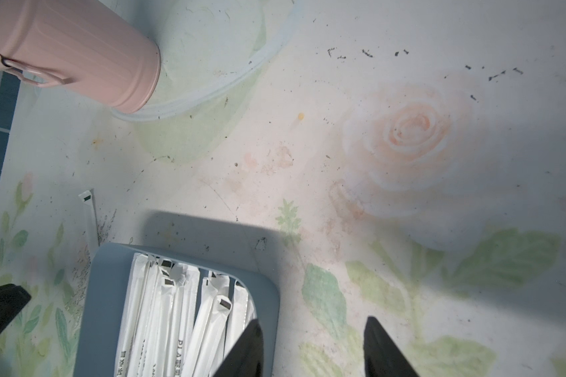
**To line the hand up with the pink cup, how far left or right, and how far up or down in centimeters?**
Left by 21.8 cm, then up by 11.9 cm

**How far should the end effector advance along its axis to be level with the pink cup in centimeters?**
16.8 cm

